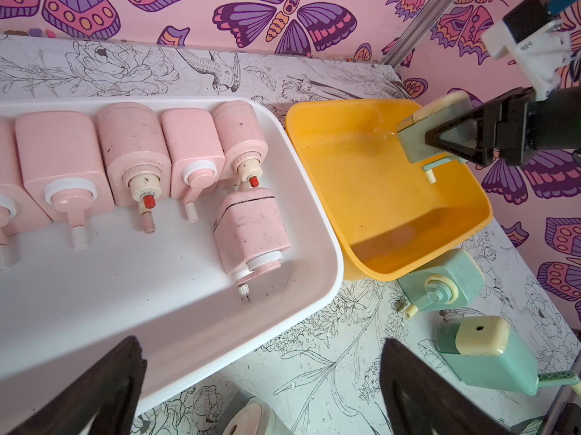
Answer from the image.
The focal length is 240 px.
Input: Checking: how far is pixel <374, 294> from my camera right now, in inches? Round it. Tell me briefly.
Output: Depth: 14 in.
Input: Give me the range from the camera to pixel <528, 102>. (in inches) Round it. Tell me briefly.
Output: 11 in from the camera.
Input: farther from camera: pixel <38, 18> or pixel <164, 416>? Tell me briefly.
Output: Pixel <38, 18>.
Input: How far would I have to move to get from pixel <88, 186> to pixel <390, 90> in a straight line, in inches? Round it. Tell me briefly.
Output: That's roughly 26 in.
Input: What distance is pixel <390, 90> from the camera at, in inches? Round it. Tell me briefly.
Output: Approximately 24 in.
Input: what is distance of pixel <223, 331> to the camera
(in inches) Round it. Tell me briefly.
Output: Its depth is about 10 in.
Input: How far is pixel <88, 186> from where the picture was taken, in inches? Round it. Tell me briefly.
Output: I'd say 7 in.
